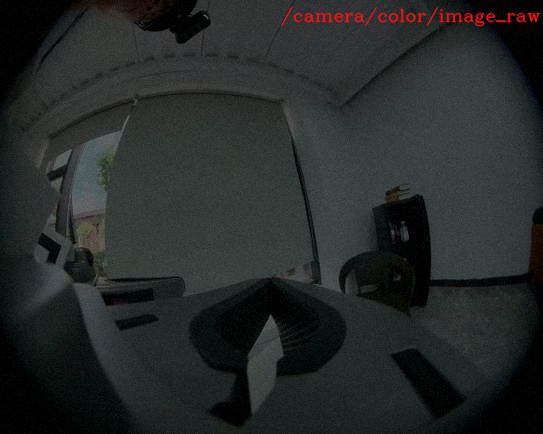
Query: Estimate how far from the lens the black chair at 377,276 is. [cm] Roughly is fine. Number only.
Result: 81
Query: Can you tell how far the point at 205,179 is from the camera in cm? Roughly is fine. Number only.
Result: 92
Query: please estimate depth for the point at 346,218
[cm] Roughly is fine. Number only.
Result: 109
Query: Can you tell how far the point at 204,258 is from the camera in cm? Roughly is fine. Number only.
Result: 83
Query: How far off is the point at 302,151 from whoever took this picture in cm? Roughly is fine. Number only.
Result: 123
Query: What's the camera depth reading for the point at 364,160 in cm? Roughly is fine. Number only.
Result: 150
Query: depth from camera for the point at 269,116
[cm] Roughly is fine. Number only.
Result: 127
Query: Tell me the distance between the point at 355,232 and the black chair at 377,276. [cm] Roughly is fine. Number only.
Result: 46
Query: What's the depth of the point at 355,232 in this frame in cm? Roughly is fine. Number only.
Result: 112
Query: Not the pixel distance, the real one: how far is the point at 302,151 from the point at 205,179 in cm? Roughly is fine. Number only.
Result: 98
